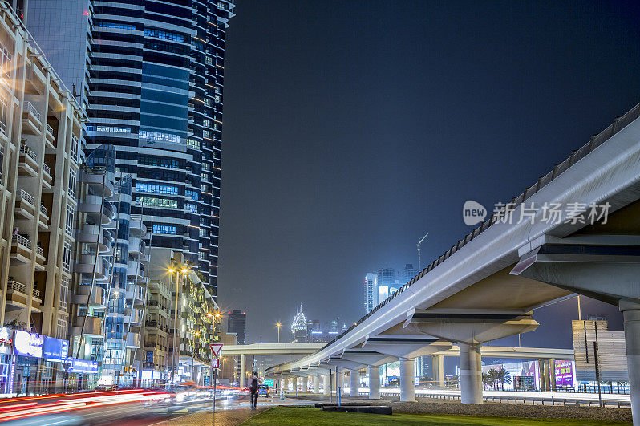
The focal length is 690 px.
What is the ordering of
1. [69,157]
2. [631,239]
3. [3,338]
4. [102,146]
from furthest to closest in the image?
1. [102,146]
2. [69,157]
3. [3,338]
4. [631,239]

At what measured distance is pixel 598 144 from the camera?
72.1ft

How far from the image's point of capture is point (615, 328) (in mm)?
79124

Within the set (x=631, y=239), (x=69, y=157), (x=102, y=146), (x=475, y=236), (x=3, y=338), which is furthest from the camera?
(x=102, y=146)

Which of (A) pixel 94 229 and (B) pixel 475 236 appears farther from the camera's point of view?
(A) pixel 94 229

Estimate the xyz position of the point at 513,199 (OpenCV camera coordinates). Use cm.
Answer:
(844, -59, 2991)

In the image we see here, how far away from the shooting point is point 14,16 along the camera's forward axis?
49.8m

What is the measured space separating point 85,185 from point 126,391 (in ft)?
92.1

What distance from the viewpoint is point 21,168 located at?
51938 mm

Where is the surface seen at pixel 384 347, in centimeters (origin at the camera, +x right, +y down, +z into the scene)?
(693, 1446, 7369)

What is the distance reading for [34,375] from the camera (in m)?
52.6

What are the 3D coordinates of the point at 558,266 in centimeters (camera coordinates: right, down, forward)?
(918, 207, 2642)

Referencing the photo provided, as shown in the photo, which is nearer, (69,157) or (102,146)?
(69,157)

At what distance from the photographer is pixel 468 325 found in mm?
49281

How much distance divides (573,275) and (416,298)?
2246cm

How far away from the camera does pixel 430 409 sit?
46.6 m

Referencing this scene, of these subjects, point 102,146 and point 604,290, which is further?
point 102,146

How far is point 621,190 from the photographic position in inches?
787

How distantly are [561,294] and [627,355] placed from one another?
525 inches

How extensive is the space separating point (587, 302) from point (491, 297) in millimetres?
26756

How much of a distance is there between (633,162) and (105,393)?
38.8 metres

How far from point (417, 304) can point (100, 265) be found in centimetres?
3649

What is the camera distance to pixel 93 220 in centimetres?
7194
